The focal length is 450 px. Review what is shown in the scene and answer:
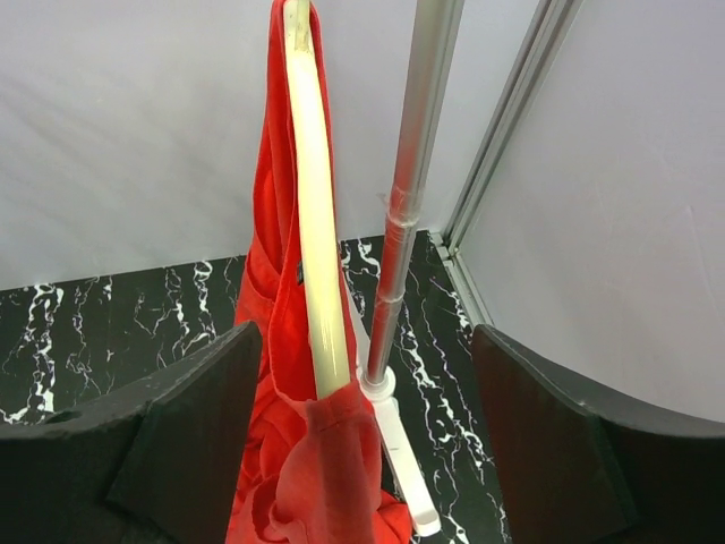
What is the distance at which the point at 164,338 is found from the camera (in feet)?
1.990

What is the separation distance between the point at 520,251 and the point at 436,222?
0.190 metres

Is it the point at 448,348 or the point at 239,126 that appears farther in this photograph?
the point at 448,348

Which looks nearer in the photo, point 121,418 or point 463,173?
point 121,418

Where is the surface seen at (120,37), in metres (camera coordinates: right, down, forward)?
(-0.220, -0.213, 0.391)

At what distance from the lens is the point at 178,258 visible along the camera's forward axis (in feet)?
2.190

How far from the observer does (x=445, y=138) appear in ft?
1.987

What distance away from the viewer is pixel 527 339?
24.65 inches

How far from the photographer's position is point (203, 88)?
0.453 meters

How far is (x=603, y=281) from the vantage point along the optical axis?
1.576ft

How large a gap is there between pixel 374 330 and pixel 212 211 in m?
0.315

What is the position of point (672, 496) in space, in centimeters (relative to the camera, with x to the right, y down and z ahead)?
(3.9, 2.8, 5.5)

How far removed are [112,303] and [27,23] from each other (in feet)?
1.209

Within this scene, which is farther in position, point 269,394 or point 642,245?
point 269,394

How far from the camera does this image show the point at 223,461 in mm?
113

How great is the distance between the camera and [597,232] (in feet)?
1.566

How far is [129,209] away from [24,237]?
0.441 ft

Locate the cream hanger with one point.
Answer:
(310, 226)
